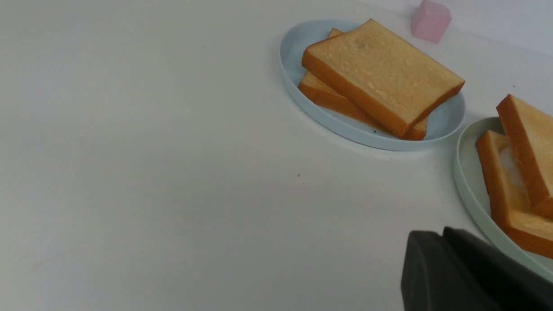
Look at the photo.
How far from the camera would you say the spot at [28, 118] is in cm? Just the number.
27.4
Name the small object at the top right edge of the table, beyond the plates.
a small pink block
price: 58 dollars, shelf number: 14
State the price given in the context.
58 dollars
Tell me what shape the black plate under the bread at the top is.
The plate is light blue, not black; it's round.
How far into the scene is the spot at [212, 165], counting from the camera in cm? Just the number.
28.5
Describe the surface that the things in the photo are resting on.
They are on a plain, smooth, light grey-white tabletop.
